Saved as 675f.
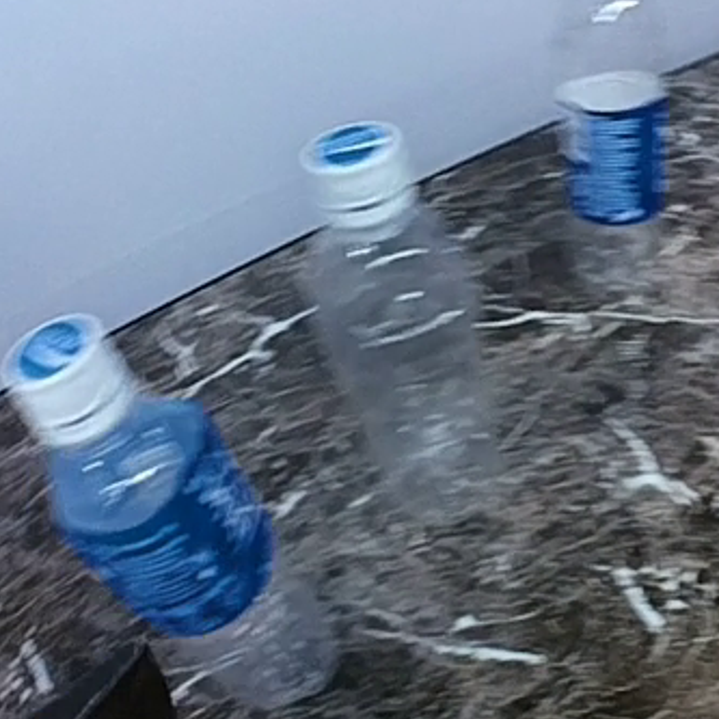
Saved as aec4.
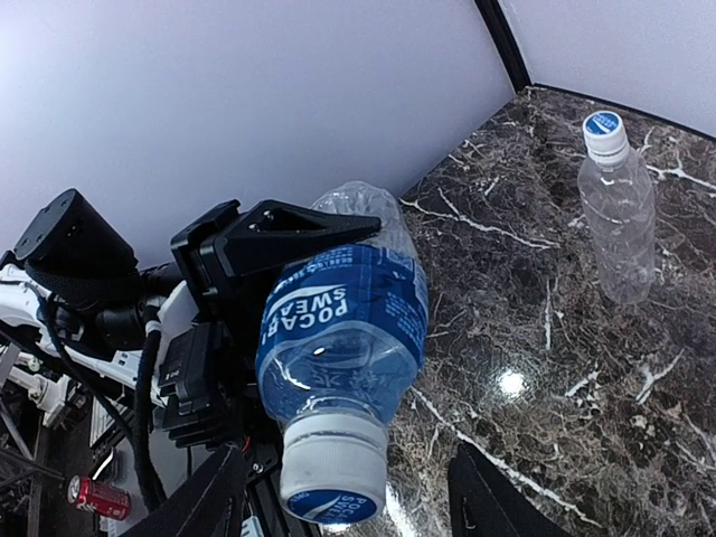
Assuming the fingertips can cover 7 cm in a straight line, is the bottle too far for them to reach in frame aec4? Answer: No.
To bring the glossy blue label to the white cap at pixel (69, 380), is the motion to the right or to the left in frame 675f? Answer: Left.
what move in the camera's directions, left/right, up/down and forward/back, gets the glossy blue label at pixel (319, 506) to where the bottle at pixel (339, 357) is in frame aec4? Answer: Right 0.5 cm; up 3.5 cm; forward 3.1 cm.
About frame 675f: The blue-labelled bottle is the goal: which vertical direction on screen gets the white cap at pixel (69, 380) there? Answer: Down.
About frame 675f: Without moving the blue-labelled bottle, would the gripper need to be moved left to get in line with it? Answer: Yes.
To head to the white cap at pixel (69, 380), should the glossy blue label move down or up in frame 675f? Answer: Up.
